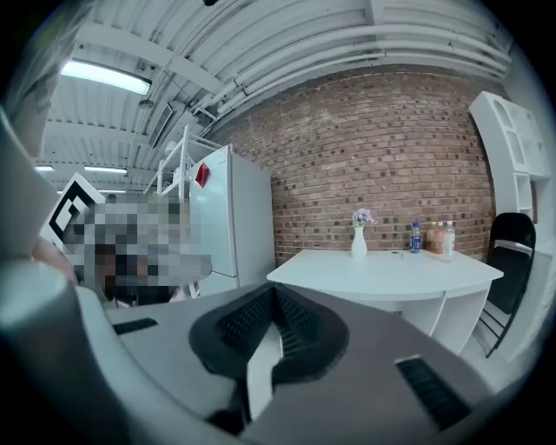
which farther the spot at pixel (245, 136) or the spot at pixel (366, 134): The spot at pixel (245, 136)
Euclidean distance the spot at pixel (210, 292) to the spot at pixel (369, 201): 144 cm
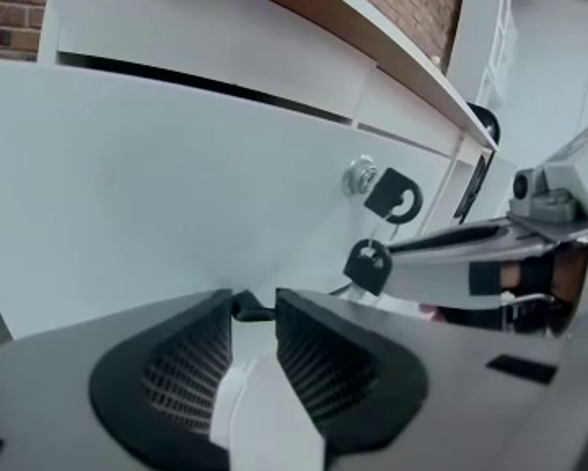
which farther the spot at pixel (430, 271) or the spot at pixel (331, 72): The spot at pixel (331, 72)
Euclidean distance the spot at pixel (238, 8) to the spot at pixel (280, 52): 5 cm
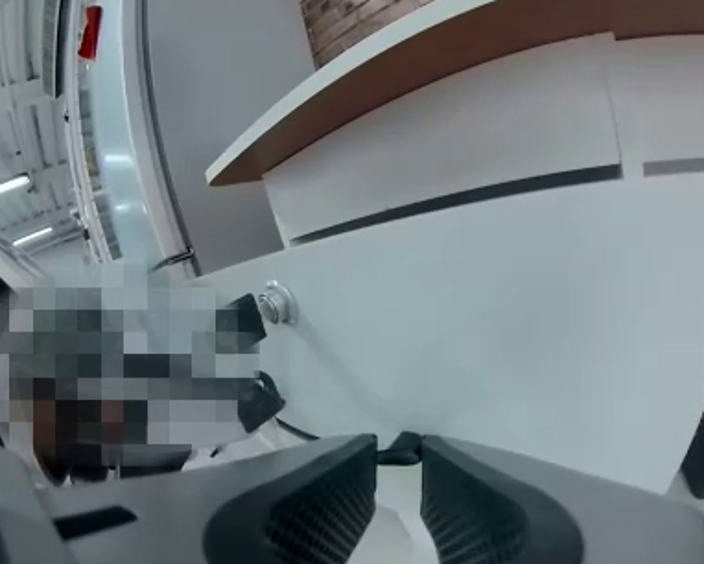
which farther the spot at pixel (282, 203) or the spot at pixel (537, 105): The spot at pixel (282, 203)
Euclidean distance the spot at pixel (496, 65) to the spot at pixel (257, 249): 56 cm
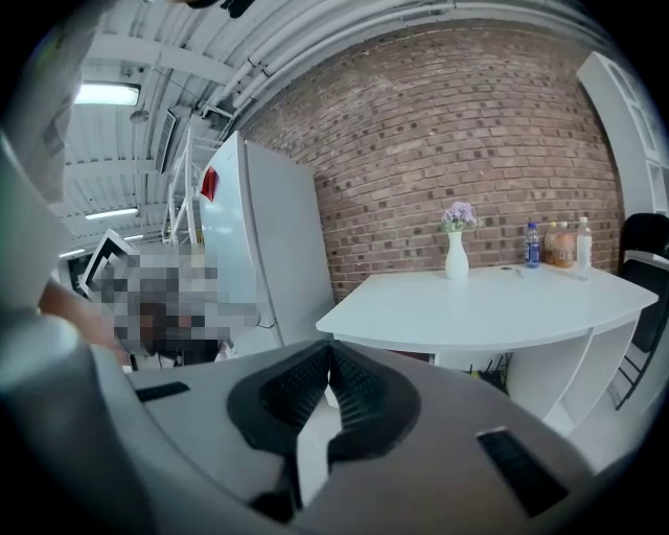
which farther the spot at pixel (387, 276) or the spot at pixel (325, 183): The spot at pixel (325, 183)
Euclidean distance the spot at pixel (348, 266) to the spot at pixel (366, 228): 28 cm
